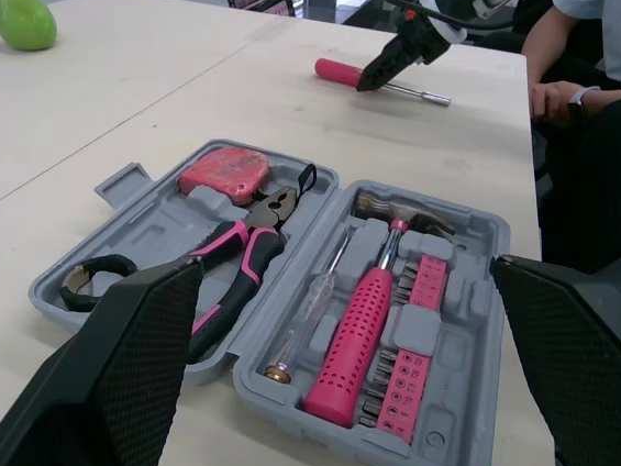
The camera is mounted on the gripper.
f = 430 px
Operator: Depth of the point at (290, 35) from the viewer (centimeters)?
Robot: 70.7
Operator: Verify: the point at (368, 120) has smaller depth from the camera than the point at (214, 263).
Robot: No
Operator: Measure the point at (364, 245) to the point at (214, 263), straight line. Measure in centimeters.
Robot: 9.7
